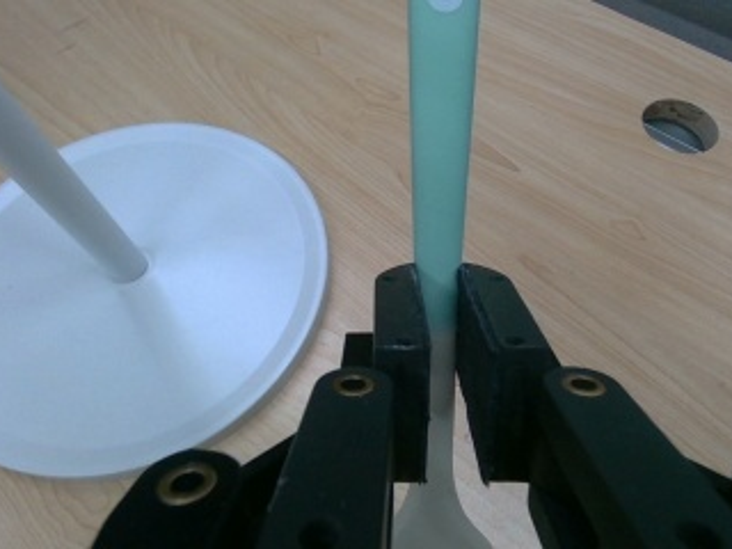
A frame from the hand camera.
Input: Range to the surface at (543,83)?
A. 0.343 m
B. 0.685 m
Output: A
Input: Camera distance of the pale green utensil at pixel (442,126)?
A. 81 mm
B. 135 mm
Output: A
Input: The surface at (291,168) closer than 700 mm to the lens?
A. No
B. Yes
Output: B
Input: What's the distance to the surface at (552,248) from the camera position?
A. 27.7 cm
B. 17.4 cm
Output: A
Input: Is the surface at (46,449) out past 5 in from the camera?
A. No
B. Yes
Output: B
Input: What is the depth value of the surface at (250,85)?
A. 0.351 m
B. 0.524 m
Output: A
